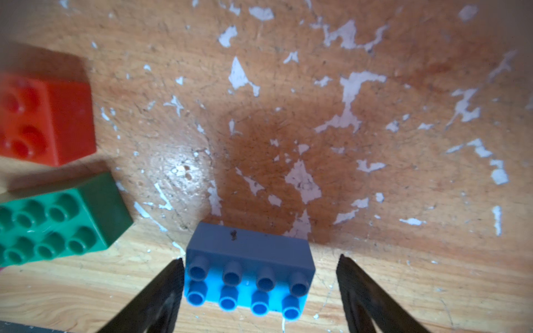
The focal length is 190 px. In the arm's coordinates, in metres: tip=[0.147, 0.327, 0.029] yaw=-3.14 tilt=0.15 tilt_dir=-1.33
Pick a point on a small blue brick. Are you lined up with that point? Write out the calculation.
Small blue brick: at (252, 269)
Where the gripper would land: (262, 268)
Offset right in the image ≈ -0.004 m
Offset up in the image ≈ 0.005 m
Image right, in the arm's axes = (cos(yaw), sin(yaw)) = (cos(-3.14), sin(-3.14)) = (-1.000, -0.002)
Image up, in the arm's axes = (-sin(yaw), cos(yaw)) = (0.002, -1.000)
Move = offset right · image right + offset up · image up = -0.004 · (-1.000, -0.002) + 0.005 · (0.002, -1.000) = (0.004, -0.005) m
New position = tip + move = (0.147, 0.327) + (0.004, -0.005) = (0.151, 0.322) m
Length of the move = √(0.004² + (-0.005)²) = 0.006 m
Lined up (within 0.02 m)? 0.006 < 0.02, so yes
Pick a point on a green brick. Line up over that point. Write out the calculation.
Green brick: at (69, 217)
Where the gripper would land: (262, 268)
Offset right in the image ≈ -0.087 m
Offset up in the image ≈ 0.029 m
Image right, in the arm's axes = (cos(yaw), sin(yaw)) = (cos(-3.14), sin(-3.14)) = (-1.000, -0.002)
Image up, in the arm's axes = (-sin(yaw), cos(yaw)) = (0.002, -1.000)
Move = offset right · image right + offset up · image up = -0.087 · (-1.000, -0.002) + 0.029 · (0.002, -1.000) = (0.087, -0.029) m
New position = tip + move = (0.147, 0.327) + (0.087, -0.029) = (0.234, 0.298) m
Length of the move = √(0.087² + (-0.029)²) = 0.092 m
Already lined up (within 0.02 m)? 0.092 ≥ 0.02, so no
